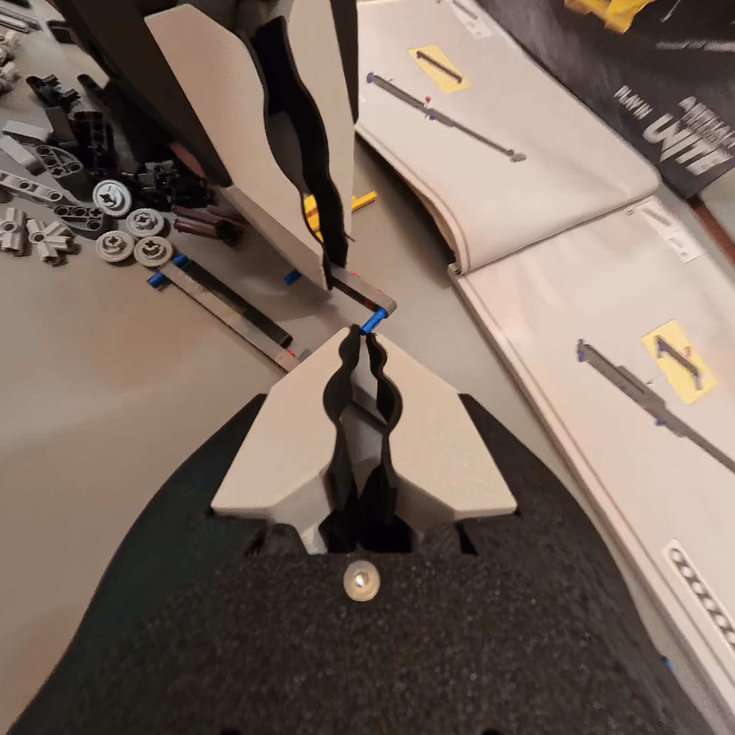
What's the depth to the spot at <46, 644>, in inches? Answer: 5 inches.
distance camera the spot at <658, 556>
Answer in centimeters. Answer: 16 centimeters.
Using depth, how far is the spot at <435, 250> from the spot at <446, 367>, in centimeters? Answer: 8 centimeters.
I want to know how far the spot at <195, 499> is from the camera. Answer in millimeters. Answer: 66 millimeters.
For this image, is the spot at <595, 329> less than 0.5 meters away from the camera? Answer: Yes.
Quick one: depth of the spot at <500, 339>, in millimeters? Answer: 183 millimeters.
